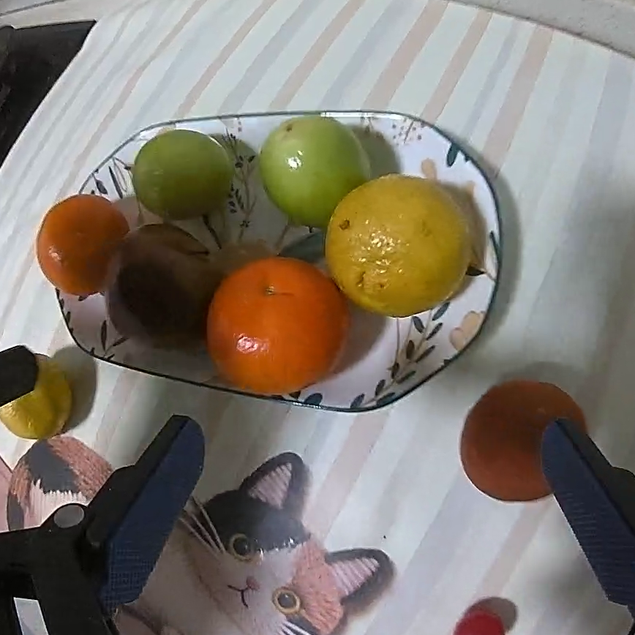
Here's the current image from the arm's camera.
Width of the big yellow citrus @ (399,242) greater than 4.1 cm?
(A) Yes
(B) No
(A)
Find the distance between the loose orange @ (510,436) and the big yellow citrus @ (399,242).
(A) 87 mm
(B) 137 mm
(A)
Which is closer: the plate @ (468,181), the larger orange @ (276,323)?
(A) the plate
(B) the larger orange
(B)
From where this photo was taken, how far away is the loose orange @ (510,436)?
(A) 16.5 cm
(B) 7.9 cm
(A)
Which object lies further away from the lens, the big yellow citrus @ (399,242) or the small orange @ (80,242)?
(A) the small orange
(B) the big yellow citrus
(A)
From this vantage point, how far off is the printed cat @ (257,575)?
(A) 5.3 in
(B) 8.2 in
(B)
